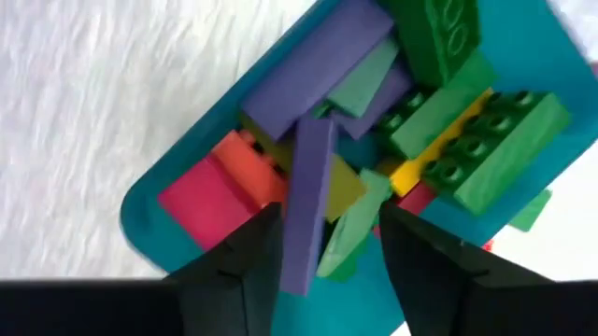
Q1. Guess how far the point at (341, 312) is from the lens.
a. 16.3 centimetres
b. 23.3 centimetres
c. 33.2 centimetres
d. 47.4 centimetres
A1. a. 16.3 centimetres

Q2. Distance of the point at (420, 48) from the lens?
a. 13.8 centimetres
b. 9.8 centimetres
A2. a. 13.8 centimetres

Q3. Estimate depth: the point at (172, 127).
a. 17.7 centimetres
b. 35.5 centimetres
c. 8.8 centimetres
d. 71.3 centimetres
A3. a. 17.7 centimetres

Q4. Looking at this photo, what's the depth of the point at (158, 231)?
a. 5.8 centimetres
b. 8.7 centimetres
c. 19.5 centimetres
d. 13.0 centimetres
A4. d. 13.0 centimetres

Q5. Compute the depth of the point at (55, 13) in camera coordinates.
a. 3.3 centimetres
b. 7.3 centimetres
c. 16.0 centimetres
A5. c. 16.0 centimetres

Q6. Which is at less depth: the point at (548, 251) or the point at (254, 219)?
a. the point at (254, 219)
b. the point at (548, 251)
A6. a. the point at (254, 219)

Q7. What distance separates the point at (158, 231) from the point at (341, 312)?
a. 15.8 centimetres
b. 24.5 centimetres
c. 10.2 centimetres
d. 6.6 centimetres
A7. c. 10.2 centimetres

